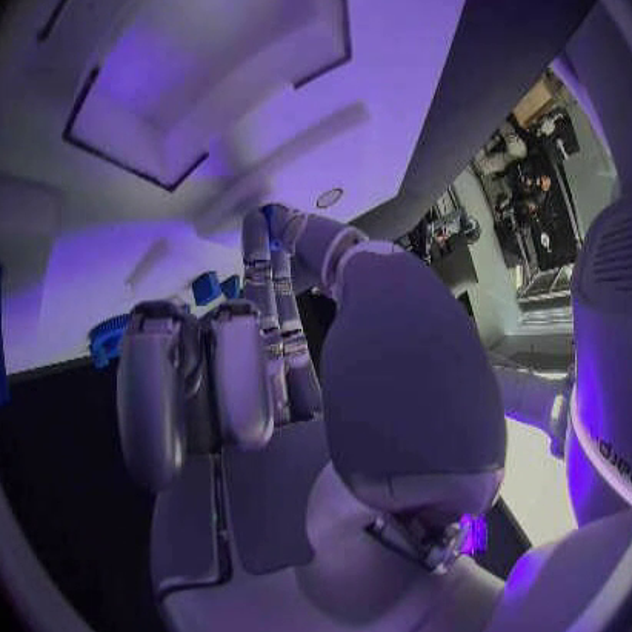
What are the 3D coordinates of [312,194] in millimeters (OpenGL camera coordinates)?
(-3, 69, -137)

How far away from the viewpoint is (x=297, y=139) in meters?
0.084

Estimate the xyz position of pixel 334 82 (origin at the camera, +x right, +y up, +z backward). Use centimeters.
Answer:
(0.7, 7.6, -6.3)

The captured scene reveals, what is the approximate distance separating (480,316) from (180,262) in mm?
3259

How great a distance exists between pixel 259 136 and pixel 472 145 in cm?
25.6

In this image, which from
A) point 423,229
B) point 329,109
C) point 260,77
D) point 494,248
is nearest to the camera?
point 260,77

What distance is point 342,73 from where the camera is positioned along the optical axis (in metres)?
0.060

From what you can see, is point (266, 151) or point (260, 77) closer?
point (260, 77)

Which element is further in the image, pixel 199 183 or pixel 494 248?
pixel 494 248

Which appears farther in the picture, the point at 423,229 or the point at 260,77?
the point at 423,229

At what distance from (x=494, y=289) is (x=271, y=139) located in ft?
11.004

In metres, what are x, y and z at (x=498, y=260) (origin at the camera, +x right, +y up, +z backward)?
(2.606, 0.591, -2.200)

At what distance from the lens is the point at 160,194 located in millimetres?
70

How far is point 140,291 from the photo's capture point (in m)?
0.126

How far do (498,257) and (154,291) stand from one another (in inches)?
136.90

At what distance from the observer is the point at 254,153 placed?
7.9cm

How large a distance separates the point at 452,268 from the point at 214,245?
1.553m

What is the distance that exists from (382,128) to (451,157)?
162mm

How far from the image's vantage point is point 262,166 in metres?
0.089

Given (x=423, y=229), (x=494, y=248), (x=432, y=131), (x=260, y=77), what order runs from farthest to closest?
(x=494, y=248) > (x=423, y=229) > (x=432, y=131) > (x=260, y=77)

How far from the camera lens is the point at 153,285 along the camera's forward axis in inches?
5.12

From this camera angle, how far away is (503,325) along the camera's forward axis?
2.242 meters

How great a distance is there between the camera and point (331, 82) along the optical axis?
0.205ft
